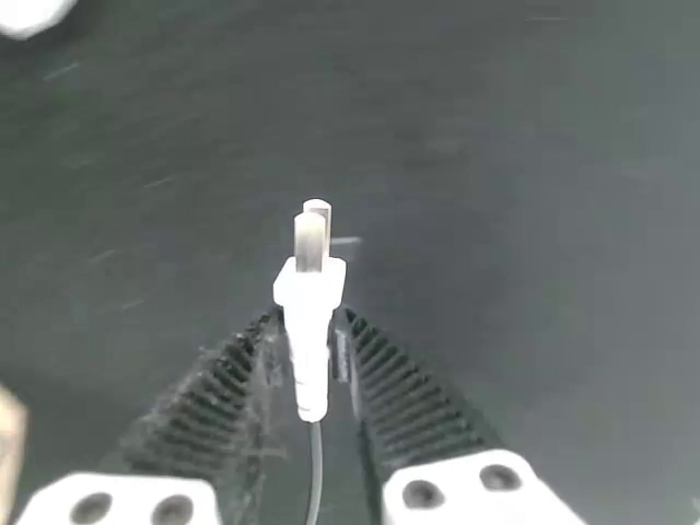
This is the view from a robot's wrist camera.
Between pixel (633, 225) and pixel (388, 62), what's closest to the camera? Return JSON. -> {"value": "pixel (388, 62)"}
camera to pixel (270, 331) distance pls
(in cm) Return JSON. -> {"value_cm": 11.6}
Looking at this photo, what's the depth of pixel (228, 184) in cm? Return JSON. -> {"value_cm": 20.7}
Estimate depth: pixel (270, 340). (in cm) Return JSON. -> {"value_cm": 11.4}
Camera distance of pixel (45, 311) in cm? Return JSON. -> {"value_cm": 19.3}
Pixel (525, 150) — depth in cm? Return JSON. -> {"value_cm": 26.1}
